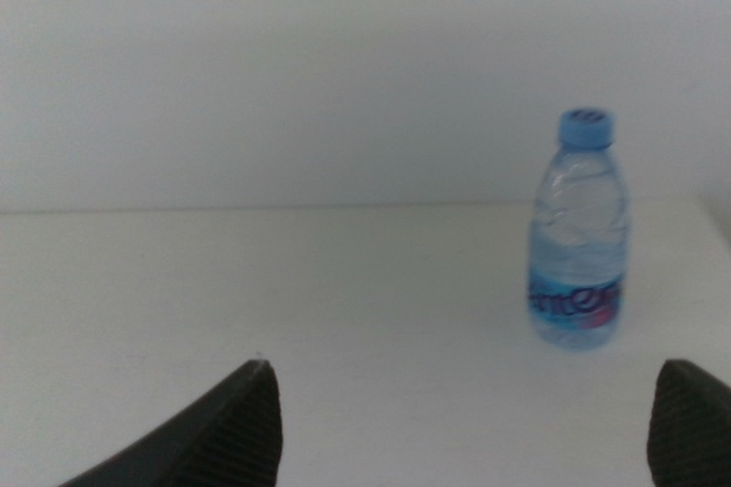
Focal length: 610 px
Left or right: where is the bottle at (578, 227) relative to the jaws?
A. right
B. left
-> A.
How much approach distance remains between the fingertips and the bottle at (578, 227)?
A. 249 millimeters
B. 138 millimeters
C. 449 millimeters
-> A.
